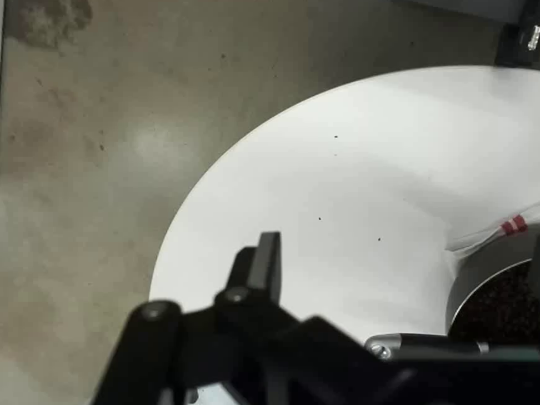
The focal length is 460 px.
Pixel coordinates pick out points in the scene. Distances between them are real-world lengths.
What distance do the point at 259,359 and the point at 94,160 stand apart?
1.737 metres

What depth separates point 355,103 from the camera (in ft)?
1.762

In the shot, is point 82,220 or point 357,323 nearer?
point 357,323

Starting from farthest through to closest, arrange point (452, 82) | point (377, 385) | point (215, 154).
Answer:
point (215, 154) > point (452, 82) > point (377, 385)

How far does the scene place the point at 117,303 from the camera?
6.295ft

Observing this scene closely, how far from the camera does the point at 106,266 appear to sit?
73.72 inches

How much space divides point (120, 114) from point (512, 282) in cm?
139.1

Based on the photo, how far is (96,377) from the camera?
2106mm

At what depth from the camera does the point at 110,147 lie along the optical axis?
1669 millimetres

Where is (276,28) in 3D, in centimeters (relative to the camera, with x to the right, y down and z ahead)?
(2.0, -49.5, 130.3)

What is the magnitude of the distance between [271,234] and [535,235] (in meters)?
0.435

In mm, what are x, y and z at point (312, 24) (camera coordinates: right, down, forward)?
(120, -494, 1264)

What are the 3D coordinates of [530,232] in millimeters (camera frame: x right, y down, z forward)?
(297, 34, 498)

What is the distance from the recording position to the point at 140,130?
1.596m

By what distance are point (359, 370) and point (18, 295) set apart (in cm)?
233.0

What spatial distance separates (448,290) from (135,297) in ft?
4.981

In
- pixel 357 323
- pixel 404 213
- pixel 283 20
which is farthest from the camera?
pixel 283 20

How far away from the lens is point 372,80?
52.3cm

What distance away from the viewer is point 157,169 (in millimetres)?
1626

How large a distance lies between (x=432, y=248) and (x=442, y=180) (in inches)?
3.57

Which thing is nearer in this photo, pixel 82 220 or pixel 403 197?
pixel 403 197

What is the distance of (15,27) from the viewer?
64.37 inches

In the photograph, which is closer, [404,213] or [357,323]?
[404,213]
